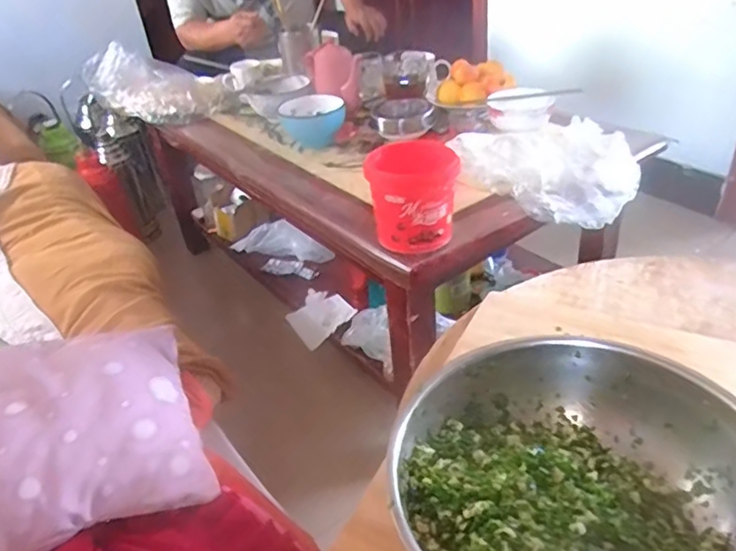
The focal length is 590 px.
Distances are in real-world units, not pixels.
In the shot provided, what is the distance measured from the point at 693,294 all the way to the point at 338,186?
2.075 ft

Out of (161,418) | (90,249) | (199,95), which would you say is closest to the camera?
(161,418)

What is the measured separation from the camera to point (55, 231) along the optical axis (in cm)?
116.7

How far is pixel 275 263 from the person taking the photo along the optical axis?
155.2cm

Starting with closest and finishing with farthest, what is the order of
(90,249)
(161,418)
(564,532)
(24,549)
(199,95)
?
(564,532) < (24,549) < (161,418) < (90,249) < (199,95)

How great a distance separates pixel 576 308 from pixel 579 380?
0.749ft

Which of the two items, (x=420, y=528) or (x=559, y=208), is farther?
(x=559, y=208)

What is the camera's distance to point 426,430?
512mm

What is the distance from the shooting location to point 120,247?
1119mm

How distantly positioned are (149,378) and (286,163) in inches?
22.77

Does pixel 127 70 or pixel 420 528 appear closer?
pixel 420 528

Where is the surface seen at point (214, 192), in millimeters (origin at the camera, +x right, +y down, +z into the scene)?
(-441, -237, 1678)

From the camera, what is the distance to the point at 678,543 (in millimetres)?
428

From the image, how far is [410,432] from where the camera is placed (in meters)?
0.49

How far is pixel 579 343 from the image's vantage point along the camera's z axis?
539 mm

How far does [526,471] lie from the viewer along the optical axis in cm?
44.4

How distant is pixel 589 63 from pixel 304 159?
159.6 centimetres

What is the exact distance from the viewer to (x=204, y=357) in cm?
92.1

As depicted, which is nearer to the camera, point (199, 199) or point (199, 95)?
point (199, 95)

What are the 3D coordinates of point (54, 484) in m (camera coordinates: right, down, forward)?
(-0.322, 0.215, 0.602)

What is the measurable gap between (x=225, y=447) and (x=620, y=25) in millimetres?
2149

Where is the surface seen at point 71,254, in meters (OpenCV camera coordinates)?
(-0.552, -0.039, 1.089)

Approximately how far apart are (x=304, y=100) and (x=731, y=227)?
1.30m
